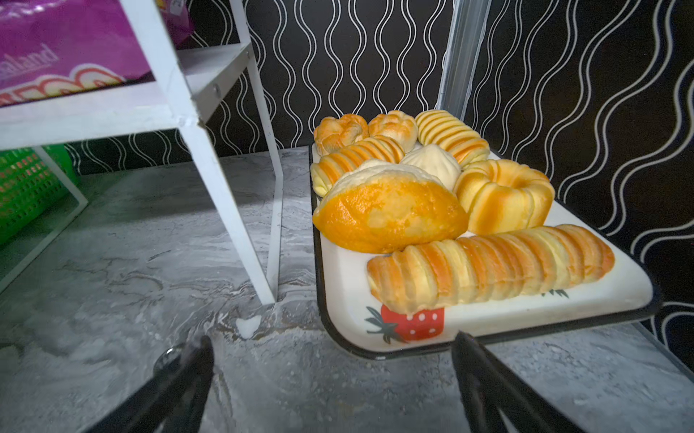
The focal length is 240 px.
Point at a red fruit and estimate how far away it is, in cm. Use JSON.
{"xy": [423, 327], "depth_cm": 18.4}
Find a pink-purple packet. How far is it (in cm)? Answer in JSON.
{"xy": [68, 42], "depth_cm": 11.9}
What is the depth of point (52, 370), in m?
0.187
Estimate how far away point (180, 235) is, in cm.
29.0
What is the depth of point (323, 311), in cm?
19.1
